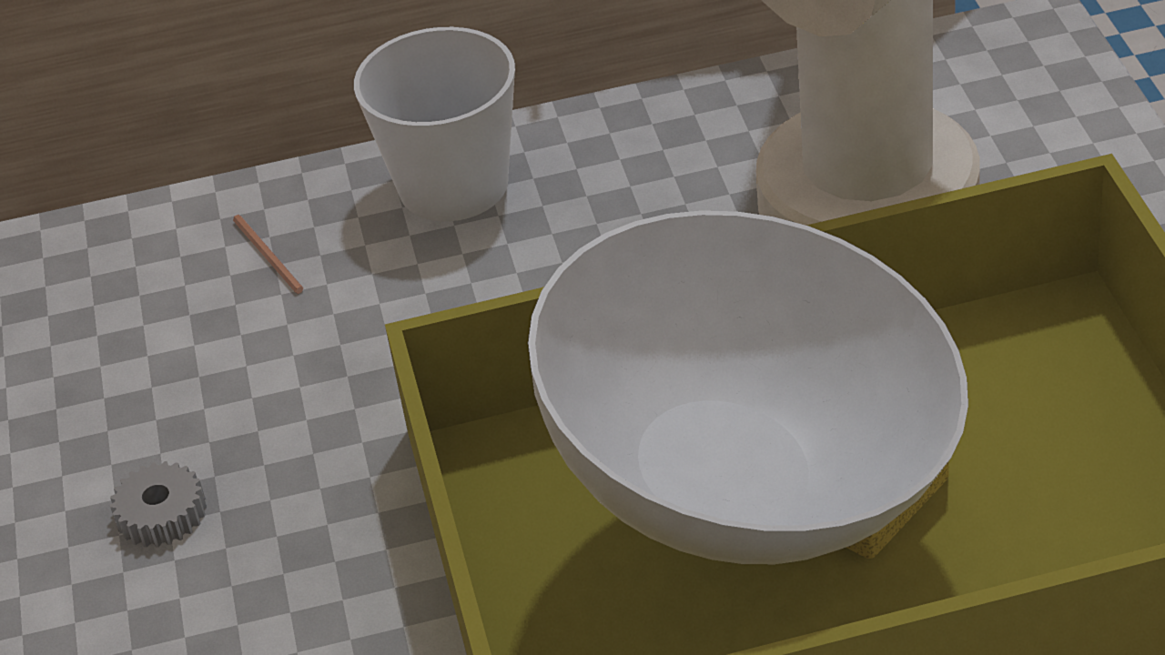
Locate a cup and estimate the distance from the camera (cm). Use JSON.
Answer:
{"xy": [439, 89], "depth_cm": 136.3}

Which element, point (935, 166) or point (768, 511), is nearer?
point (768, 511)

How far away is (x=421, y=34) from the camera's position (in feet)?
4.407

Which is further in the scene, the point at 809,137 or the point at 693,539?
the point at 809,137

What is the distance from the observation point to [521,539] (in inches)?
45.54

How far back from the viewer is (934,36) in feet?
4.674

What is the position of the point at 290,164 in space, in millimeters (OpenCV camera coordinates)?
(-171, -96, 1396)

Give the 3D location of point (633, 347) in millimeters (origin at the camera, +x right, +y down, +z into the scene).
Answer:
(24, 10, 1131)

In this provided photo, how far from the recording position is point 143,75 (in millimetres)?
1624

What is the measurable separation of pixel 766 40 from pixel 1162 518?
2.239 feet

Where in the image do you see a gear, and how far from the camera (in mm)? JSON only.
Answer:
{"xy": [158, 504], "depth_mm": 1183}

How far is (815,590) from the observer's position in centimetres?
111.4

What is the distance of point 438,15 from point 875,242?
0.535 metres

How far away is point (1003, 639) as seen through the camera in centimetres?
102.5

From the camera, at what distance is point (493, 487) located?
1.184 m

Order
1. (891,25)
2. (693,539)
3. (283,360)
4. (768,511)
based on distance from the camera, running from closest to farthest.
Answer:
1. (693,539)
2. (768,511)
3. (891,25)
4. (283,360)

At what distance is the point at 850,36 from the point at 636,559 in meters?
0.285

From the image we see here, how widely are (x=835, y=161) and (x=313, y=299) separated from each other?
0.294 meters

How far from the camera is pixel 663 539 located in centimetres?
102.0
